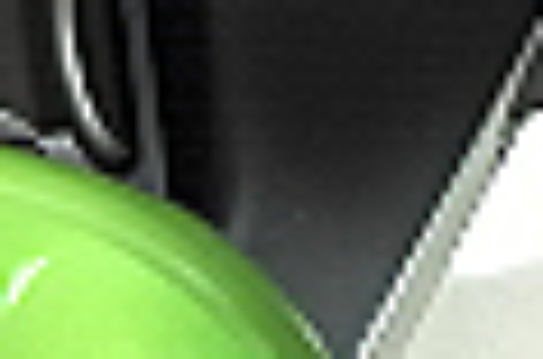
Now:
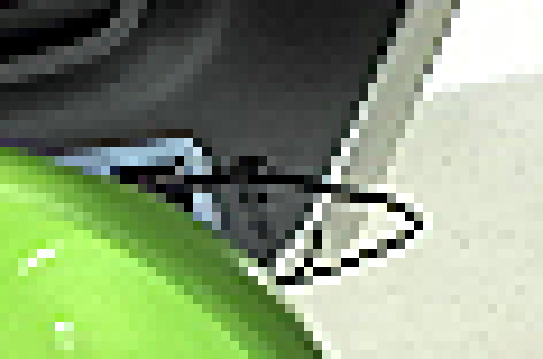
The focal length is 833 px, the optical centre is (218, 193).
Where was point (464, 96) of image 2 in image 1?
[462, 315]
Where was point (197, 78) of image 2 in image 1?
hidden
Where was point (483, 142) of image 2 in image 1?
out of view
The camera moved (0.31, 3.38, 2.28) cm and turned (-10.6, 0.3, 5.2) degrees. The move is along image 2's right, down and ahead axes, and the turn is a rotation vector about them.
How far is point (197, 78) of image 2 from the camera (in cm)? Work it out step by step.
Same point in image 1: hidden, so can't triangulate
Depth ≈ 39.8 cm
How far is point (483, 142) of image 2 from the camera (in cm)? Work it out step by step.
Same point in image 1: out of view, so can't triangulate
Depth ≈ 72.8 cm
